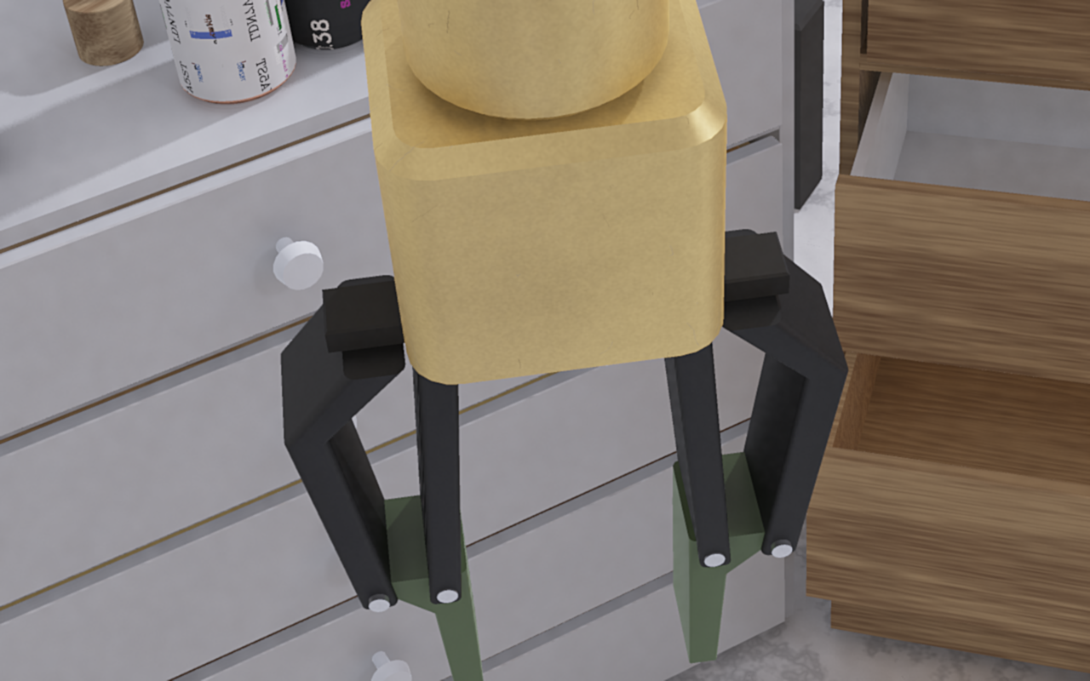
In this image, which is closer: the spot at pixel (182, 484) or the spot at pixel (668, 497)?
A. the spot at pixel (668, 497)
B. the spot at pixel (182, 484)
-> B. the spot at pixel (182, 484)
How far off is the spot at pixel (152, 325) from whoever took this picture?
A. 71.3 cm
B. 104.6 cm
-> B. 104.6 cm
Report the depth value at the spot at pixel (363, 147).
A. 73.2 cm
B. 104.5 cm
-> B. 104.5 cm
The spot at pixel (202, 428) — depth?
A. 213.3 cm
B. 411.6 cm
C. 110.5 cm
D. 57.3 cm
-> C. 110.5 cm
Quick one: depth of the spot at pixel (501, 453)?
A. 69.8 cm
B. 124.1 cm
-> B. 124.1 cm
